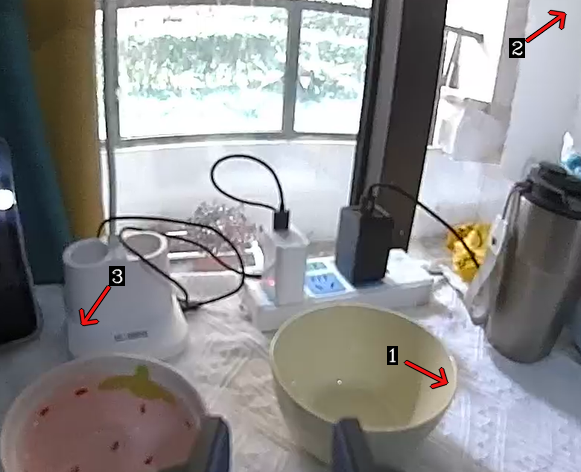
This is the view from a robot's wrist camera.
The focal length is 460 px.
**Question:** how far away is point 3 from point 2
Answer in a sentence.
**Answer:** I get 256.3 centimetres.

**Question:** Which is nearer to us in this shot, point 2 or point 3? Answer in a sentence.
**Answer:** Point 3 sits closer.

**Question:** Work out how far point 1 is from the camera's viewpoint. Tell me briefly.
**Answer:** Close to 26.4 centimetres.

